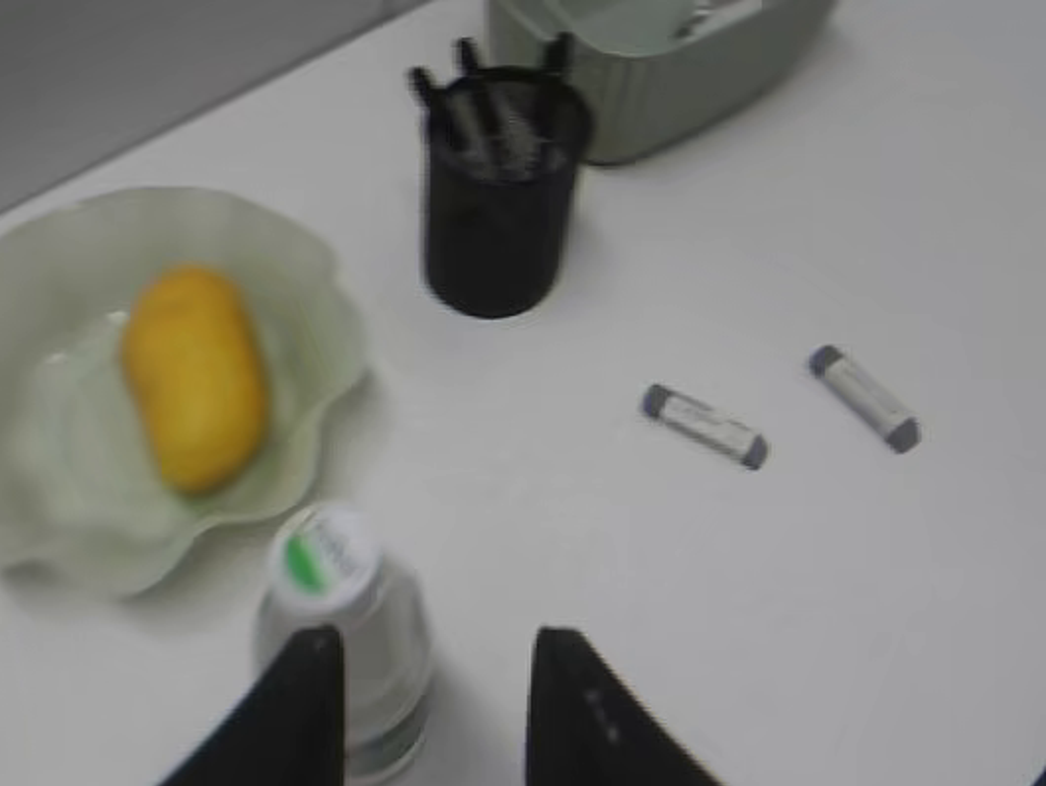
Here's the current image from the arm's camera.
Input: If the camera panned left, would the mango's distance from the centre of the view grow?
Output: no
Input: Ranked by vertical place in the image, with rank 1 nearest the top edge, which of the mango or the bottle seen at x=332, y=577 has the lower-numbered rank?
Output: the mango
Input: Which is nearer to bumping into the top border of the picture: the bottle seen at x=332, y=577 or the mango?
Output: the mango
